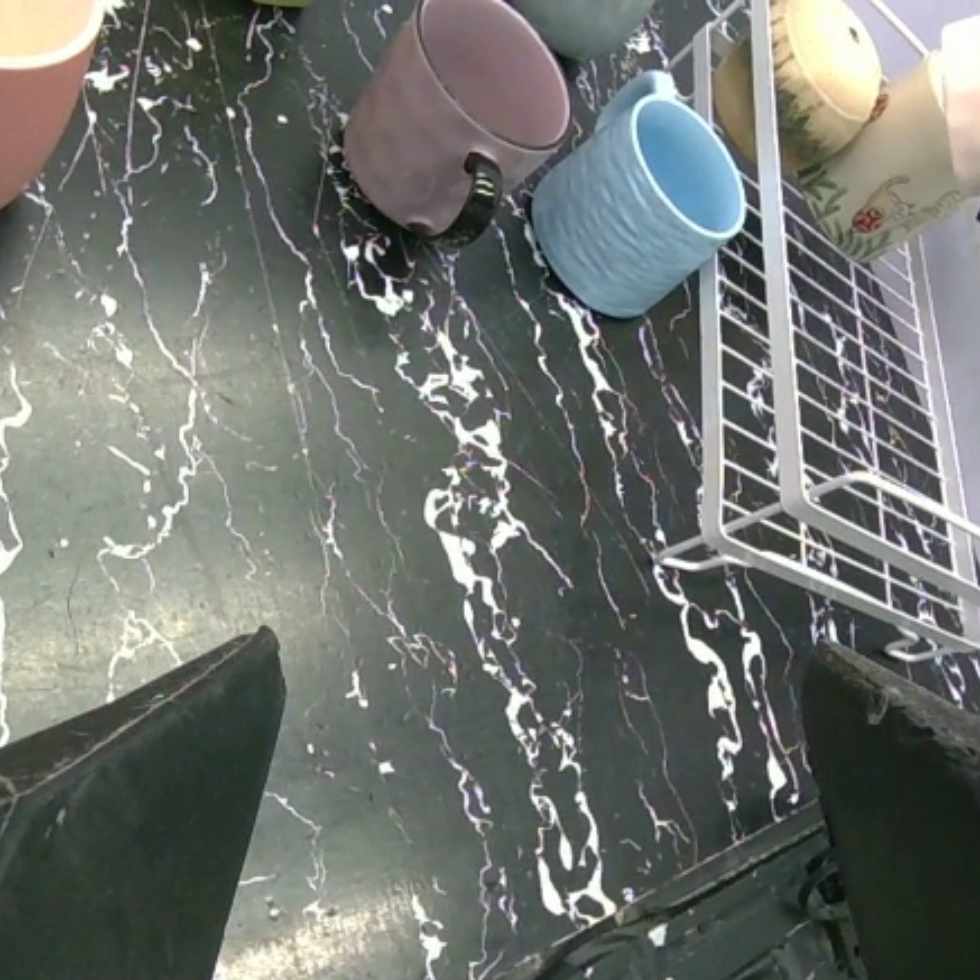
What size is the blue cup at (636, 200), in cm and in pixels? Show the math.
Actual size ≈ 12.5 cm
Opposite edges: (558, 274), (712, 130)
Size in pixels = sqrt((712 - 558)^2 + (274 - 130)^2) = 211 px
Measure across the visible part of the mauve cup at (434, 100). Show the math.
Actual size ≈ 8.3 cm
Opposite edges: (381, 62), (531, 172)
Size in pixels = sqrt((531 - 381)^2 + (172 - 62)^2) = 186 px
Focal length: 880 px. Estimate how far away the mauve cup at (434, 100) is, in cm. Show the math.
Distance from the camera = focal length * actual size / size in pixels = 880 * 8.3 / 186 = 39.3 cm
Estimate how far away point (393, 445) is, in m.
0.415
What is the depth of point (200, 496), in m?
0.350
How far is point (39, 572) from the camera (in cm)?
30.6
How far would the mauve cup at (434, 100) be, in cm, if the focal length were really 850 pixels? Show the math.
Distance from the camera = focal length * actual size / size in pixels = 850 * 8.3 / 186 = 37.9 cm
